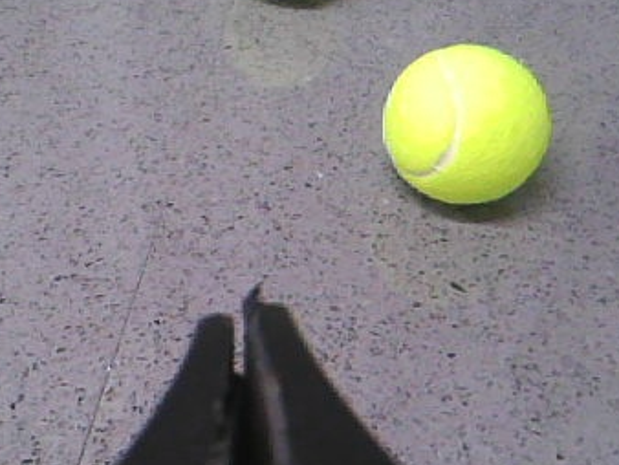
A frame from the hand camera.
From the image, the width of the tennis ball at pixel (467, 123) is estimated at 7 centimetres.
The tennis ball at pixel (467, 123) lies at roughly 35 centimetres from the camera.
